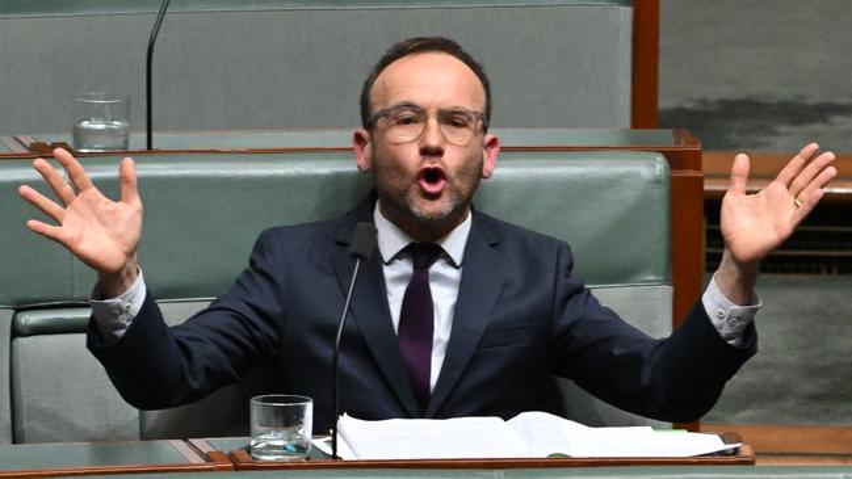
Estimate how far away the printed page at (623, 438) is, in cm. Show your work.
Edge pixels: (516, 434), (740, 444)
Physical size parallel to the image plane ≈ 26.2 cm
Apparent size = √((740 - 516)² + (444 - 434)²) = 224 px
Focal length ≈ 8810 px
Depth = focal length × physical size / apparent size = 8810 × 26.2 / 224 = 1030.5 cm
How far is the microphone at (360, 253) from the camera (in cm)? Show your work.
Edge pixels: (374, 225), (332, 456)
Physical size parallel to the image plane ≈ 27.4 cm
Apparent size = √((374 - 332)² + (456 - 225)²) = 235 px
Depth = focal length × physical size / apparent size = 8810 × 27.4 / 235 = 1027.2 cm
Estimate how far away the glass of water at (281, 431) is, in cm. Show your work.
Edge pixels: (281, 394), (281, 461)
Physical size parallel to the image plane ≈ 7.8 cm
Apparent size = 461 - 394 = 67 px
Depth = focal length × physical size / apparent size = 8810 × 7.8 / 67 = 1025.6 cm
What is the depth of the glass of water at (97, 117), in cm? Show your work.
Edge pixels: (100, 91), (100, 151)
Physical size parallel to the image plane ≈ 7.4 cm
Apparent size = 151 - 91 = 60 px
Depth = focal length × physical size / apparent size = 8810 × 7.4 / 60 = 1086.6 cm
